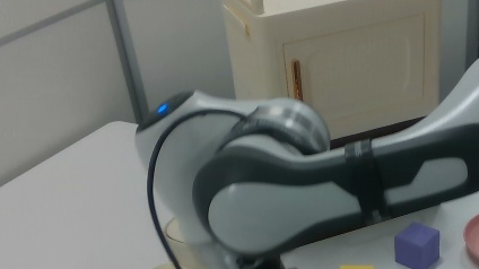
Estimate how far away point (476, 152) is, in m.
0.520
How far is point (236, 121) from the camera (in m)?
0.630
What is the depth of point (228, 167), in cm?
54.2
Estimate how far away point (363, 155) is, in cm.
52.7
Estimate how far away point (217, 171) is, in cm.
54.8
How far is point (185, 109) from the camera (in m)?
0.623
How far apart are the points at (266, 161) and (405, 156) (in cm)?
10.7
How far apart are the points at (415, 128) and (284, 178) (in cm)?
10.9
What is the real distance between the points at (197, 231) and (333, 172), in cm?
19.6
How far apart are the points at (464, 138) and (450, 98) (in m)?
0.044
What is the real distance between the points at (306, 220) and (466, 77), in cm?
17.4
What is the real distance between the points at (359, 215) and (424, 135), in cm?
8.1
